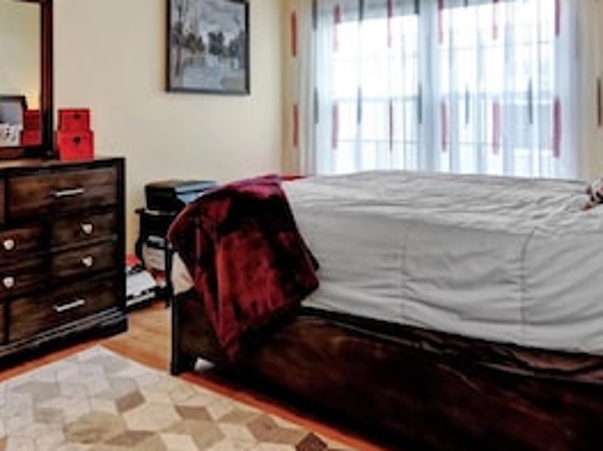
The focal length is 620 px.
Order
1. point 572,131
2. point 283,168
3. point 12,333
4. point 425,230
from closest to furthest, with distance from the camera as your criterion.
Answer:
point 425,230 → point 12,333 → point 572,131 → point 283,168

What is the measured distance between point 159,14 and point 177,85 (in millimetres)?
511

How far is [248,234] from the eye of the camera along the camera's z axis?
2460 mm

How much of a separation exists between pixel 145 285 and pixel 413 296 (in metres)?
2.02

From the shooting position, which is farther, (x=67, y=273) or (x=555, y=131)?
(x=555, y=131)

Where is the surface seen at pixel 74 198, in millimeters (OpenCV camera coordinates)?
(-1127, -130, 2945)

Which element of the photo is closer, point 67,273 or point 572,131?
point 67,273

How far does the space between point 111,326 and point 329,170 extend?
2554 mm

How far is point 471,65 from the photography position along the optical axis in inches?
181

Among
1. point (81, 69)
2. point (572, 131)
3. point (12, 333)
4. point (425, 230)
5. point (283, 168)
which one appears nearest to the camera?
point (425, 230)

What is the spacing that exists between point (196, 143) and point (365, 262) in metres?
2.49

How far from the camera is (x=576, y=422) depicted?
199 centimetres

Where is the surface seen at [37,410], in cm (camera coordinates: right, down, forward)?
(-103, 72, 239)

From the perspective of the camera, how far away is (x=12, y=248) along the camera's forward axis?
105 inches

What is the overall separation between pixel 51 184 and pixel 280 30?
305 centimetres

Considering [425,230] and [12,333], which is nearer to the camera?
[425,230]

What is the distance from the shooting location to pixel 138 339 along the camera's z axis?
10.6ft

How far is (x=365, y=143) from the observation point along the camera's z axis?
5069 mm

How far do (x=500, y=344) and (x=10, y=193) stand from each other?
2.00 metres

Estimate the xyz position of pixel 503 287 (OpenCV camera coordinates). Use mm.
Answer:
(577, 167, 2087)

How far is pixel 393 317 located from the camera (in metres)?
2.28

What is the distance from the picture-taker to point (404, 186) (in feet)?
9.72

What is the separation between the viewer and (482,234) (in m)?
2.11
